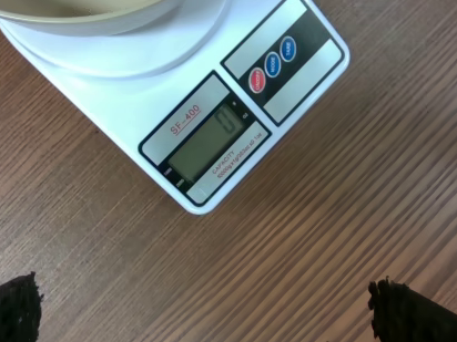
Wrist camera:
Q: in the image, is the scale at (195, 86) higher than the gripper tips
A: Yes.
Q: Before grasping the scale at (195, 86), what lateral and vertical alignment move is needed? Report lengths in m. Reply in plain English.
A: 0.011 m to the left and 0.022 m up, then it's aligned.
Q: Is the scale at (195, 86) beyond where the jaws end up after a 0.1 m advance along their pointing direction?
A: yes
